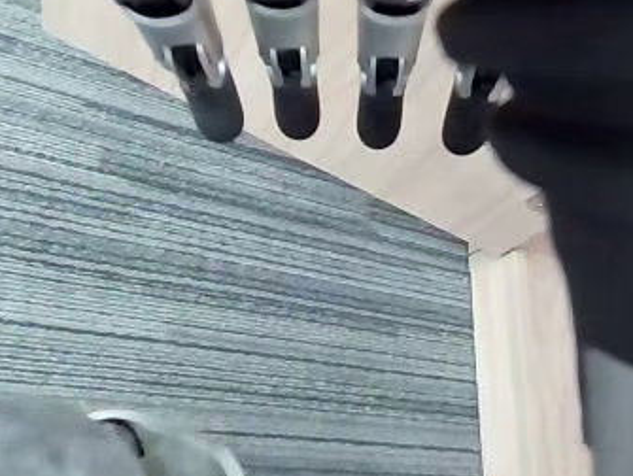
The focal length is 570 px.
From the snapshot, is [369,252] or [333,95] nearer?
[333,95]

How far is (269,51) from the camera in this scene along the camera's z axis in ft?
0.443

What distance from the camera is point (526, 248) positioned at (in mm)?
523

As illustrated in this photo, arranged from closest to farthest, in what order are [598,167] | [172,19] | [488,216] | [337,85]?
[598,167] → [172,19] → [337,85] → [488,216]

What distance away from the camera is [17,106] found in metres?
0.471

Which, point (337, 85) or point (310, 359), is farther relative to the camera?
point (310, 359)

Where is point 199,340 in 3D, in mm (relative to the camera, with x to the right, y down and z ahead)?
(-90, 80, 451)

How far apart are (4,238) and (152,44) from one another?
362mm

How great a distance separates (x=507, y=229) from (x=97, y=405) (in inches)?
13.84

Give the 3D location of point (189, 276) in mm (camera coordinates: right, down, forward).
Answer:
(-101, 31, 468)

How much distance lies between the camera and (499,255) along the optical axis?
53.5 cm

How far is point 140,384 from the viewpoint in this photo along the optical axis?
0.425m

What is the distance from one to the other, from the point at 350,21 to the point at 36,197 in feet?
0.892

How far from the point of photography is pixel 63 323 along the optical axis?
1.383 ft

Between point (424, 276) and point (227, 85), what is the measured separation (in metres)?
0.437

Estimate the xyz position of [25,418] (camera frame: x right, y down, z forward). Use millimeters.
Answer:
(-43, 27, 89)

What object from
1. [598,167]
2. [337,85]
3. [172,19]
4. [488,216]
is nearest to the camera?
[598,167]

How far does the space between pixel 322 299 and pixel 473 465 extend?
0.203 meters

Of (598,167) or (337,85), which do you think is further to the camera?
(337,85)

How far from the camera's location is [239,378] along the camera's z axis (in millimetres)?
452

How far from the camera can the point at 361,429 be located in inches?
18.63

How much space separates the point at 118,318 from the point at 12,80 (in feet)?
0.693

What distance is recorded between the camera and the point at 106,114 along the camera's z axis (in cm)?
49.6
